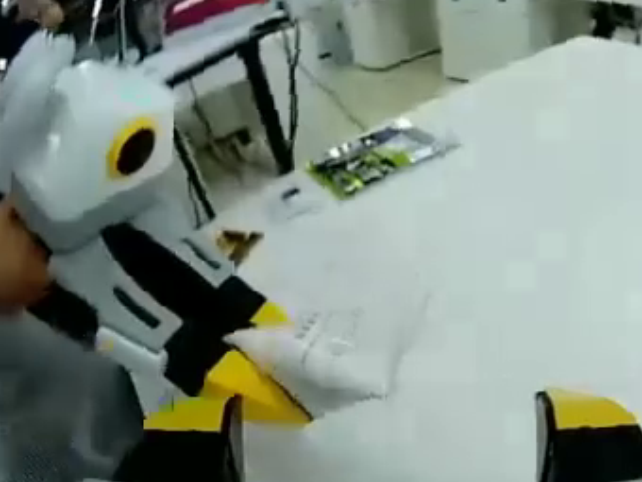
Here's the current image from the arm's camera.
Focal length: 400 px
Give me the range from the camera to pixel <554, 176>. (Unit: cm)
34.1 centimetres.
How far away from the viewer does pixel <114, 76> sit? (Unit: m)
0.141 metres.
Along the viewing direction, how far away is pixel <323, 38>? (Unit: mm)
3946 millimetres.
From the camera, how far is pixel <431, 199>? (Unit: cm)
36.9 centimetres.
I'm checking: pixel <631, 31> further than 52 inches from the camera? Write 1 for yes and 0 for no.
1
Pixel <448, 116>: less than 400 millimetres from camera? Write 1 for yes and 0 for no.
0
